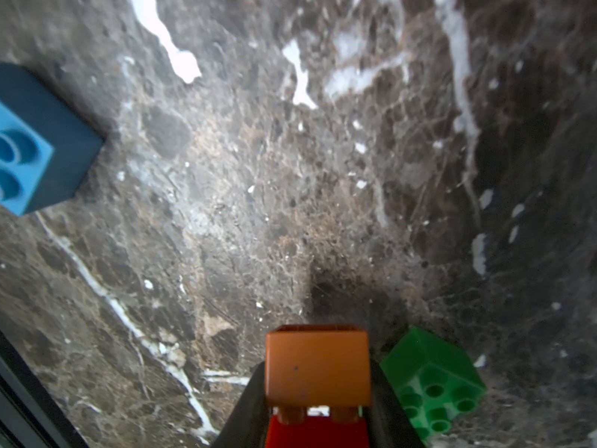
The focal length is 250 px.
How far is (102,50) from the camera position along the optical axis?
0.286 ft

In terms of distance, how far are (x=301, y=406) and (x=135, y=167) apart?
100 mm

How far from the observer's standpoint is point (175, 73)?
8.7 cm

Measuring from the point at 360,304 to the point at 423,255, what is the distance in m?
0.034

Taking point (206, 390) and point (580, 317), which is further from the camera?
point (206, 390)

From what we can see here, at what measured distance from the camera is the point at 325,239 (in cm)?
10.3

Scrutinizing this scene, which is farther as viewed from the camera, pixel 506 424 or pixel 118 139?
pixel 506 424

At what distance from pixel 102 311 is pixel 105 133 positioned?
87 mm

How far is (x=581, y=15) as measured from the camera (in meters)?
0.067

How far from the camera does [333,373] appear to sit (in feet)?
0.248

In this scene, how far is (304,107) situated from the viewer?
0.085 m

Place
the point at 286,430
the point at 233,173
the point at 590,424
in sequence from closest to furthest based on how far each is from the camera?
the point at 286,430
the point at 233,173
the point at 590,424

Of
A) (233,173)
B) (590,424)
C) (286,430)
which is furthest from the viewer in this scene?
(590,424)

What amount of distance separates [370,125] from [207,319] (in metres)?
0.112

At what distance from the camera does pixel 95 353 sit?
148 millimetres

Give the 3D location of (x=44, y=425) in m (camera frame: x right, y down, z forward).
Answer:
(-0.178, 0.133, 0.184)

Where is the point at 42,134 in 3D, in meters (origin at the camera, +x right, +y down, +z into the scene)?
(-0.079, -0.026, 0.083)

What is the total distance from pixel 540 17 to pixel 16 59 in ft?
0.542

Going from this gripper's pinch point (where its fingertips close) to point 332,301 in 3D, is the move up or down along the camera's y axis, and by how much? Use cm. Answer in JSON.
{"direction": "up", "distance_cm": 1.9}

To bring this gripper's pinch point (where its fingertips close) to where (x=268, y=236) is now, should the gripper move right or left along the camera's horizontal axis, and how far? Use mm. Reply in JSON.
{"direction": "left", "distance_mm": 19}

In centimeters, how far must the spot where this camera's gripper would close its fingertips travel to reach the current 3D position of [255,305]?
4.1

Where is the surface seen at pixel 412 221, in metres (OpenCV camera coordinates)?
(0.045, -0.001, 0.095)

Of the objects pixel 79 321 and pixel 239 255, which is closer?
pixel 239 255

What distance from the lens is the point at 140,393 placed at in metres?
0.158

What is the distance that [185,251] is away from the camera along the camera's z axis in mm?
114

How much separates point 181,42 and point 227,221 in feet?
0.190

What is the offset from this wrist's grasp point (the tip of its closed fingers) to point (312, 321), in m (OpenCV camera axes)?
(0.000, -0.009, 0.027)
